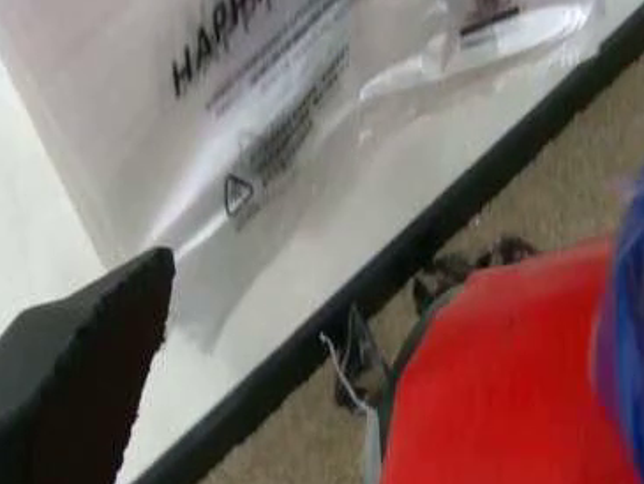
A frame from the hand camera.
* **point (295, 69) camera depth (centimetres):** 32.8
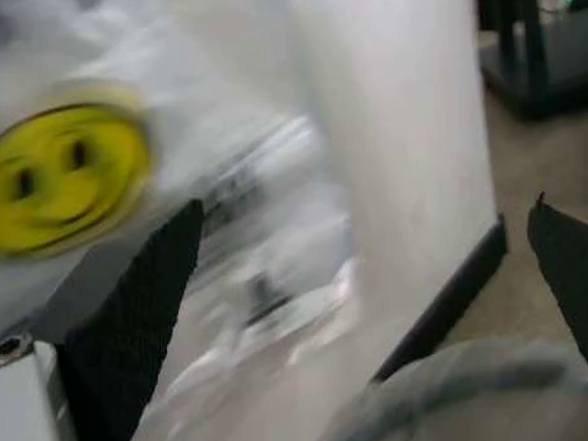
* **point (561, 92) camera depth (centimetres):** 84.9
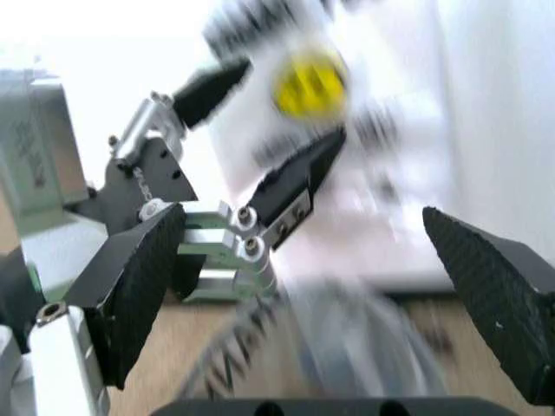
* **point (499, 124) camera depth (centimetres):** 36.7
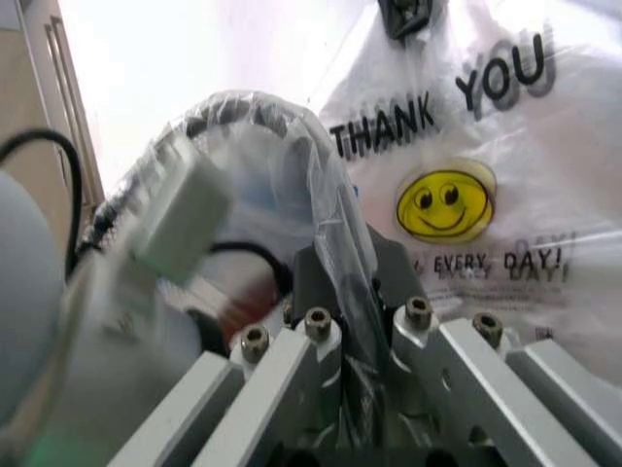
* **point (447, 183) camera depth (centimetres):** 35.6
